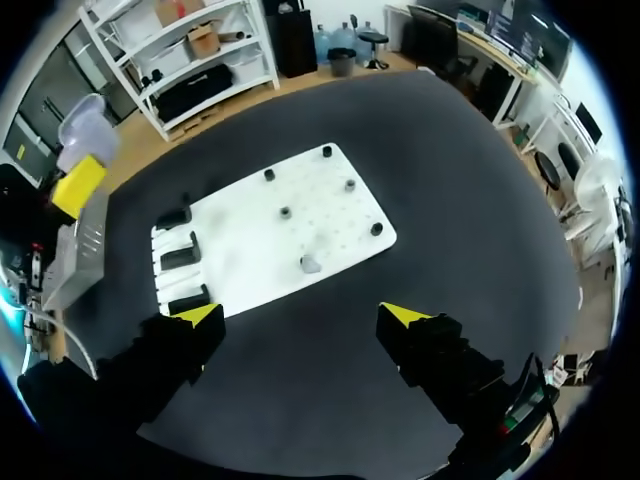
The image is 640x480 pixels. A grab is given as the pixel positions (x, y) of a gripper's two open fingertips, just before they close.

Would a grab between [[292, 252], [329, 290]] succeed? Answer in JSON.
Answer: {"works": true}

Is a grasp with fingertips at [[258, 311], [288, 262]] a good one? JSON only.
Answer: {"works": false, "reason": "misses"}

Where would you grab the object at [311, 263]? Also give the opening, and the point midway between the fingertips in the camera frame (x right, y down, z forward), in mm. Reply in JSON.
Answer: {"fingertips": [[299, 284], [323, 256]], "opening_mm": 35, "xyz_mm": [4, 36, 204]}

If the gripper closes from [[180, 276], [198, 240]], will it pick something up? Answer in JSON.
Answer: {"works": false, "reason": "finger_hits_object"}

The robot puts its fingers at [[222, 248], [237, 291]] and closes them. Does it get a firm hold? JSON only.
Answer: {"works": false, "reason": "misses"}

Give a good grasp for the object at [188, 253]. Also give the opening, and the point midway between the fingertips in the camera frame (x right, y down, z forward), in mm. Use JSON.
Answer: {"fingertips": [[185, 244], [190, 275]], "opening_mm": 42, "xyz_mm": [-145, 32, 225]}

